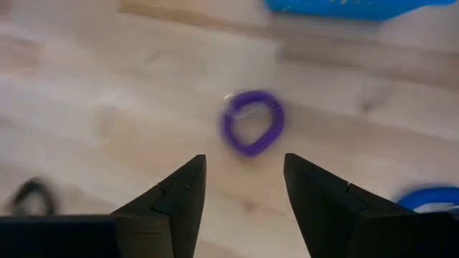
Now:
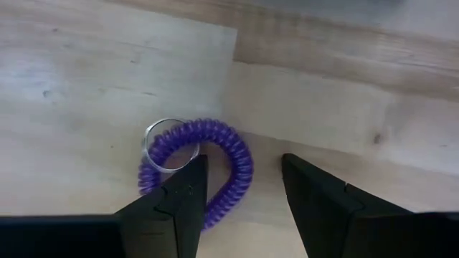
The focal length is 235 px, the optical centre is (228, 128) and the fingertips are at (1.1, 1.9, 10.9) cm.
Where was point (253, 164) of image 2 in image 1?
[285, 118]
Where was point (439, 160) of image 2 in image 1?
[413, 123]
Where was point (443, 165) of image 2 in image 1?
[416, 127]
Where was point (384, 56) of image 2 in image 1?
[375, 57]
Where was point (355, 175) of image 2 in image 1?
[351, 130]
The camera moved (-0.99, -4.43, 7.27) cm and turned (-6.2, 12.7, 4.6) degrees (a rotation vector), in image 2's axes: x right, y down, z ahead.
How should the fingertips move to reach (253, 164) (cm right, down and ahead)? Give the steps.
Same point in image 1: (285, 118)
Lens distortion: small
With the camera's turn undone = (285, 118) rotated by (6.2, -12.7, -4.6) degrees = (230, 90)
Disparity in y = 90 - 164 = -74 px
Pixels from centre = 90 - 128 = -38 px
Depth = (focal length · move down - pixels from centre · move ahead) / disparity = (235 · (-4.43) - (-38) · 7.27) / (-74) = (-1041.05 - (-276.26)) / (-74) = -764.79 / (-74) = 10.3 cm
Right of the camera = (x - centre x) · depth / focal length = (253 - 228) · 10.3 / 235 = 1.1 cm
Down from the camera = (y - centre y) · depth / focal length = (164 - 128) · 10.3 / 235 = 1.6 cm
From the fingertips = (right, down, depth) - fingertips = (1.1, 1.6, 10.3) - (1.1, 1.9, 10.9) = (0.0, -0.3, -0.6) cm
Between the fingers? yes
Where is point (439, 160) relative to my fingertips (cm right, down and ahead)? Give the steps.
Same point in image 1: (413, 123)
Lens distortion: small
With the camera's turn undone = (413, 123) rotated by (6.2, -12.7, -4.6) degrees = (340, 88)
Disparity in x = 340 - 439 = -99 px
Pixels from centre = 340 - 228 = 112 px
Depth = (focal length · move right - pixels from centre · move ahead) / disparity = (235 · (-0.99) - 112 · 7.27) / (-99) = (-232.65 - 814.24) / (-99) = -1046.89 / (-99) = 10.6 cm
Right of the camera ≈ 9.7 cm
Down from the camera ≈ 1.4 cm
From the fingertips = (right, down, depth) - fingertips = (9.7, 1.4, 10.6) - (1.1, 1.9, 10.9) = (8.6, -0.5, -0.3) cm
Between the fingers? no
